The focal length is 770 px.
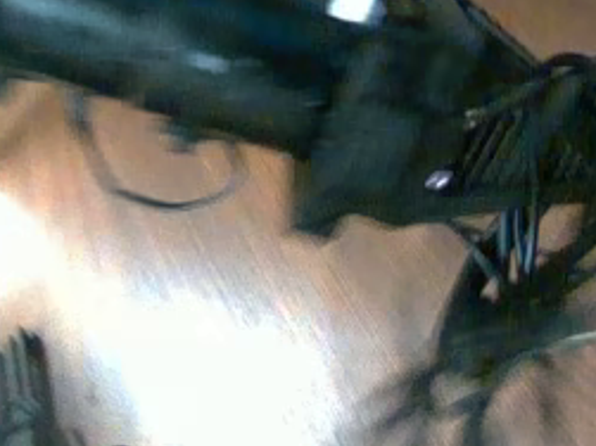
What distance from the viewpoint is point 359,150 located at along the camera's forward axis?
213 mm

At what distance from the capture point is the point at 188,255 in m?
0.584

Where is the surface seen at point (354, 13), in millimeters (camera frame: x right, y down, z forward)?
(14, -57, 215)

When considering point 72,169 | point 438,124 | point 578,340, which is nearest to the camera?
point 438,124

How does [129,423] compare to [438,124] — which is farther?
[129,423]

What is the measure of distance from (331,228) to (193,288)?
35.8 cm

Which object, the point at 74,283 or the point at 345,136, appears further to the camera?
the point at 74,283

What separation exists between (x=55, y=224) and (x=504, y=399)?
1.616 feet

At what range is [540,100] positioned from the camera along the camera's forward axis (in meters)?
0.237

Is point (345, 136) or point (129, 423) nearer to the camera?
point (345, 136)

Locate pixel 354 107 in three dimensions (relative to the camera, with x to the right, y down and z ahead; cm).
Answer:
(1.3, -2.9, 20.1)

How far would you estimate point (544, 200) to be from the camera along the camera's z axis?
258mm

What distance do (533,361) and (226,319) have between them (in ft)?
0.688

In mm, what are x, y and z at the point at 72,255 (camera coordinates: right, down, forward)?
(-208, 30, 687)

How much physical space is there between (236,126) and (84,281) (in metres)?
0.473

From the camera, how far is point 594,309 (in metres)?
0.381

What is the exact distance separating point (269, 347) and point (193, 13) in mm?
315

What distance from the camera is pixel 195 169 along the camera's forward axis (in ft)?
2.060

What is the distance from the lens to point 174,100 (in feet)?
0.711

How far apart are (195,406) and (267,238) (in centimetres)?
12.3

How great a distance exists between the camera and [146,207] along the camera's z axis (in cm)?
65.1

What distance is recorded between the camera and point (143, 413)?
53.4 cm

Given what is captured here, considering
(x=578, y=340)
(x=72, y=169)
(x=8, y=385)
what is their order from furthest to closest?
1. (x=72, y=169)
2. (x=8, y=385)
3. (x=578, y=340)
